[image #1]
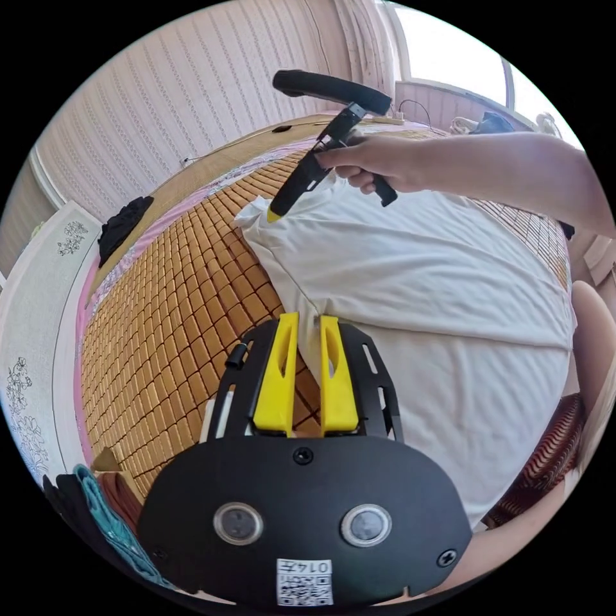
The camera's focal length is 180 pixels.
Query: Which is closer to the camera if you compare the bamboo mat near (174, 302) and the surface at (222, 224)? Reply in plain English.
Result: From the camera's viewpoint, the closer of the bamboo mat near (174, 302) and the surface at (222, 224) is the bamboo mat near (174, 302).
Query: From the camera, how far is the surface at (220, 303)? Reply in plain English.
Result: The distance between the lens and the surface at (220, 303) is 21.4 cm.
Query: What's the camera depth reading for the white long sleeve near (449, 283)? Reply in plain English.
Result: By my estimate, the white long sleeve near (449, 283) is 16.8 cm from the camera.
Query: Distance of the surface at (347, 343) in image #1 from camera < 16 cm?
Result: yes
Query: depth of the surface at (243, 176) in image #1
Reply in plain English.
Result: From the lens, the surface at (243, 176) in image #1 is about 41.7 cm away.
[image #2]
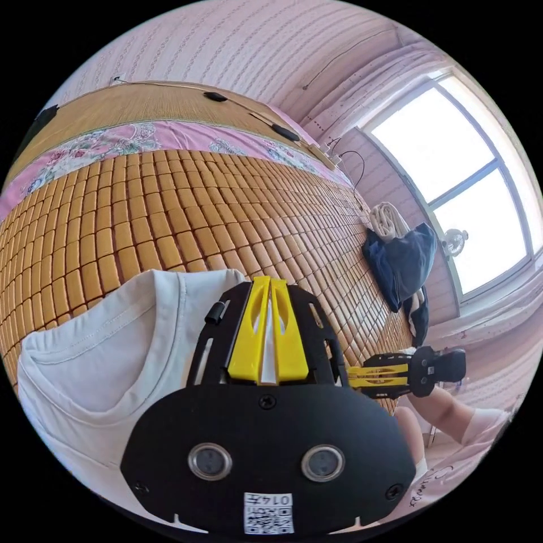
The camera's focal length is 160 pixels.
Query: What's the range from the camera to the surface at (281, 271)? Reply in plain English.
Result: Relative to the camera, the surface at (281, 271) sits at a depth of 22.8 cm.
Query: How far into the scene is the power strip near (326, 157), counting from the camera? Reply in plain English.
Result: The distance from the camera to the power strip near (326, 157) is 63.8 cm.
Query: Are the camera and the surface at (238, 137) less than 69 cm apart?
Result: yes
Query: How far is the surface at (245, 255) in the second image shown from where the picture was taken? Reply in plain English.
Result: The camera is separated from the surface at (245, 255) in the second image shown by 20.3 cm.
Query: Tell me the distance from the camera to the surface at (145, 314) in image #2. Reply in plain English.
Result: The scene depth at the surface at (145, 314) in image #2 is 11.1 cm.
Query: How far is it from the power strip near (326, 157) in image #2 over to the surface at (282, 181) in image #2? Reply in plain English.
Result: The distance of the power strip near (326, 157) in image #2 from the surface at (282, 181) in image #2 is about 53.4 cm.
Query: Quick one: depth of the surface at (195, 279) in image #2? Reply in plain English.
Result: The camera is separated from the surface at (195, 279) in image #2 by 14.0 cm.
